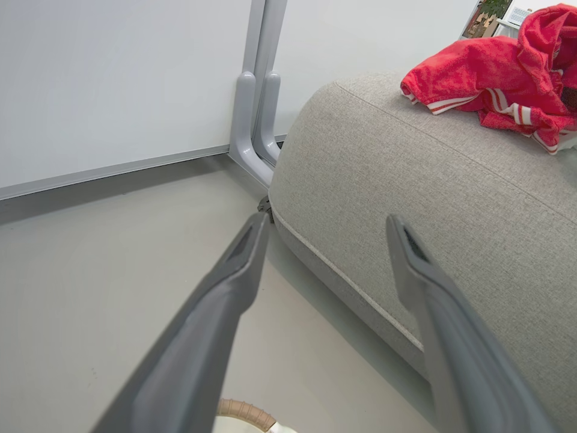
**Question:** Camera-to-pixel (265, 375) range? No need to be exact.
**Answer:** 394mm.

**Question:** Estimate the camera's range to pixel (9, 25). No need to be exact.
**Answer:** 323mm.

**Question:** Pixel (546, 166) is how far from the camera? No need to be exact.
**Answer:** 261mm.

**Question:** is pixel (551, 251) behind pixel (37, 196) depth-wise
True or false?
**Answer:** False.

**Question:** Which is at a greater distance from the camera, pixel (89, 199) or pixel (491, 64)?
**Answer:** Pixel (89, 199).

